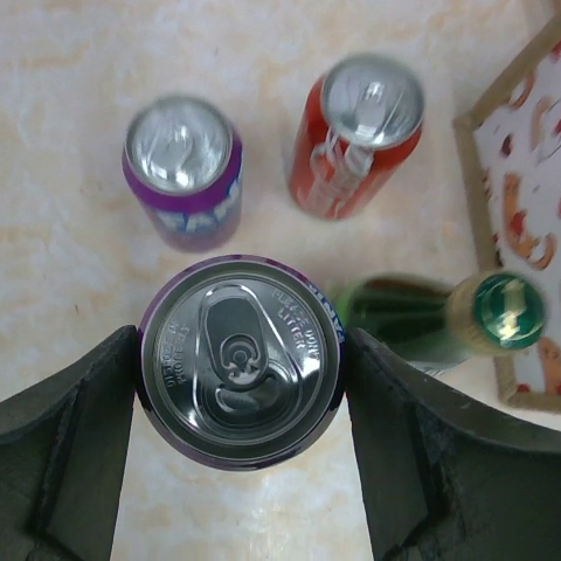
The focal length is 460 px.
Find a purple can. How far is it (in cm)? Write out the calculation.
Position in the image: (184, 149)
Endpoints: (124, 172), (240, 172)
Size in the image = 240 - 124 = 116 px
True size ≈ 5.9 cm
Depth = focal length × true size / size in the image = 460 × 5.9 / 116 = 23.4 cm
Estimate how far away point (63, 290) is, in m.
0.329
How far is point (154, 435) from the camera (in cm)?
31.3
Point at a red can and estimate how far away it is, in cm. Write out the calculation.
Position in the image: (360, 127)
Endpoints: (301, 123), (411, 153)
Size in the image = √((411 - 301)² + (153 - 123)²) = 114 px
True size ≈ 6.1 cm
Depth = focal length × true size / size in the image = 460 × 6.1 / 114 = 24.6 cm
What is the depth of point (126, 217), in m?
0.339
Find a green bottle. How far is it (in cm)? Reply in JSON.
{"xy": [436, 324], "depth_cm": 16.8}
